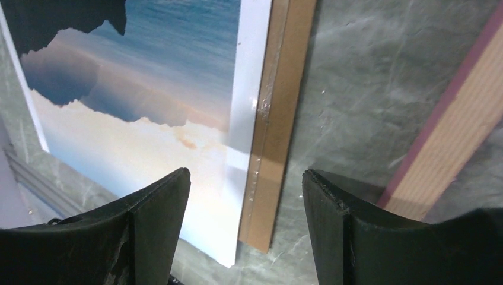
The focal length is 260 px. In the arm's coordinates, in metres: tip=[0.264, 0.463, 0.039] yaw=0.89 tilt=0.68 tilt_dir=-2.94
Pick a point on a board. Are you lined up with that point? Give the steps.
Board: at (276, 130)
Spot straight below the gripper: (263, 159)
Gap right in the image: about 0.009 m
Gap up in the image: about 0.021 m
Image right, in the arm's axes = (cos(yaw), sin(yaw)) = (cos(0.89), sin(0.89)) = (0.629, 0.777)
Image up, in the arm's axes = (-sin(yaw), cos(yaw)) = (-0.777, 0.629)
Move = gap right * image right + gap up * image up = 0.009 * (0.629, 0.777) + 0.021 * (-0.777, 0.629) = (-0.011, 0.020) m
Target = tip + move = (0.264, 0.463) + (-0.011, 0.020) = (0.253, 0.483) m
Length of the move = sqrt((-0.011)^2 + 0.020^2) = 0.023 m
Lined up (within 0.02 m)? 0.023 >= 0.02, so no
